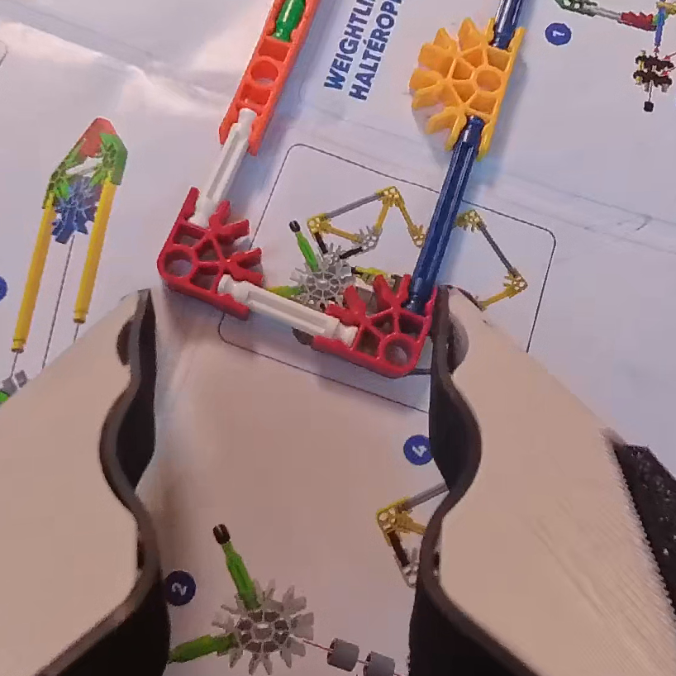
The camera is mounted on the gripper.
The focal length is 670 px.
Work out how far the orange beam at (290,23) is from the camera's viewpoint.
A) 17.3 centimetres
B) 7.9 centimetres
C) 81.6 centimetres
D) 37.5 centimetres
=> A
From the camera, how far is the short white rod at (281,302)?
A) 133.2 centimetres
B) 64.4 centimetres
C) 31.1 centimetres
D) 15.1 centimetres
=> D
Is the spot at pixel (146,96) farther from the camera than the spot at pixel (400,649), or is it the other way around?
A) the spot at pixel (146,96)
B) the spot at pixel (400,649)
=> A
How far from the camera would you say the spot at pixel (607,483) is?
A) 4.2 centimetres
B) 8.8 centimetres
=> B
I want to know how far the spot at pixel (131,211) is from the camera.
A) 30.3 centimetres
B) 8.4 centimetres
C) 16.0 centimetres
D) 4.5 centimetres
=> C
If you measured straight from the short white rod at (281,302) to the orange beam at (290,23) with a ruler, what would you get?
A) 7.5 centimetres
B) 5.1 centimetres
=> A
